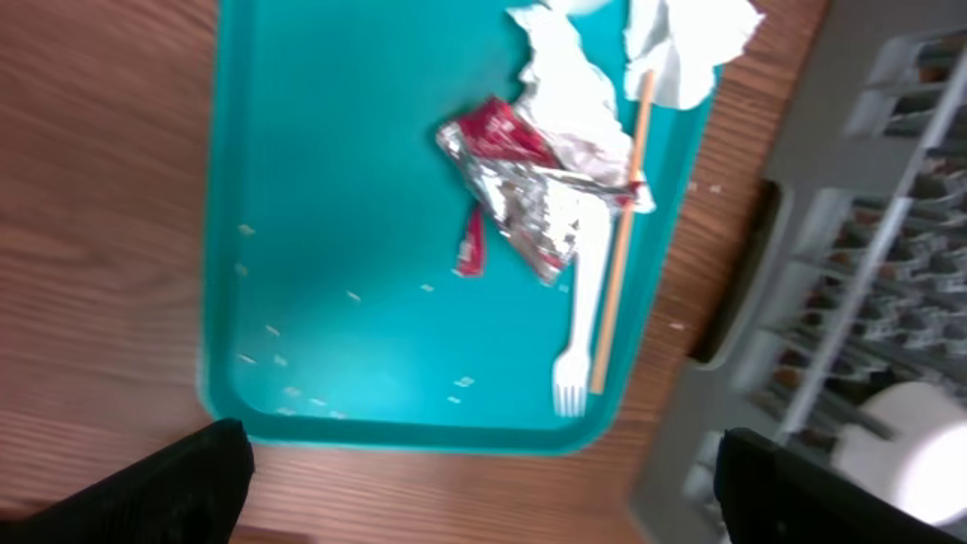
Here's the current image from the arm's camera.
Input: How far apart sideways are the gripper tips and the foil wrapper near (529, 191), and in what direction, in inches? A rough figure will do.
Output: right: 1
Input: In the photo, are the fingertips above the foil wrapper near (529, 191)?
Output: no
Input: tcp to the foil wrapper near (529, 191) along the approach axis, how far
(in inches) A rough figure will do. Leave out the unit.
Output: 9
